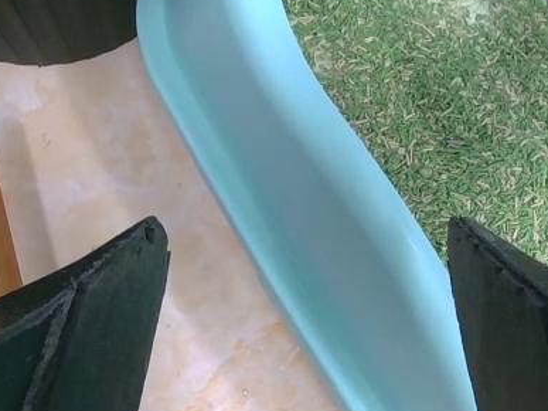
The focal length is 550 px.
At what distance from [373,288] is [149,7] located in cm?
16.2

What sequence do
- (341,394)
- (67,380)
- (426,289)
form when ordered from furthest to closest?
1. (341,394)
2. (426,289)
3. (67,380)

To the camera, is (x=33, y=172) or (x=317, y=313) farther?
(x=33, y=172)

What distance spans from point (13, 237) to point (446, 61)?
0.29 metres

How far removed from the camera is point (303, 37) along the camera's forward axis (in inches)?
13.90

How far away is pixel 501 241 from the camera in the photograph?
123 millimetres

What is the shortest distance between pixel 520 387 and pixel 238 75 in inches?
5.66

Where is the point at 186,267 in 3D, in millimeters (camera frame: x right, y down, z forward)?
(-50, 35, 326)

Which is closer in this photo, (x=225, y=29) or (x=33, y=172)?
(x=225, y=29)

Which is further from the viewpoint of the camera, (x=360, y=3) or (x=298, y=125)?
(x=360, y=3)

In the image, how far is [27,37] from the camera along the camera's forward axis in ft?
0.96

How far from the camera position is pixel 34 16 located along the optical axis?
26.9cm

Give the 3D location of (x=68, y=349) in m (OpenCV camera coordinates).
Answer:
(-0.032, 0.023, 0.091)

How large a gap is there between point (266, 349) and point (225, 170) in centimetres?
12.8

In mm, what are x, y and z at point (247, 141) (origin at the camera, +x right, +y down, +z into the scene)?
(-11, -26, 222)

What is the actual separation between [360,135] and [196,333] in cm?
15.2

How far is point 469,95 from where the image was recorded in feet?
1.15

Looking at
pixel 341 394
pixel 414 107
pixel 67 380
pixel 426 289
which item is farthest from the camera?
pixel 414 107

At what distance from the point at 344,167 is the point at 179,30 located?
0.343 feet

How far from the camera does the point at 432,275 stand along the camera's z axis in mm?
181

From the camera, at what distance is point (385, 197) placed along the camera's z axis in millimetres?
184

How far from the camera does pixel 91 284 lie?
0.10 meters

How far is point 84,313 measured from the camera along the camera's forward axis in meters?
0.10
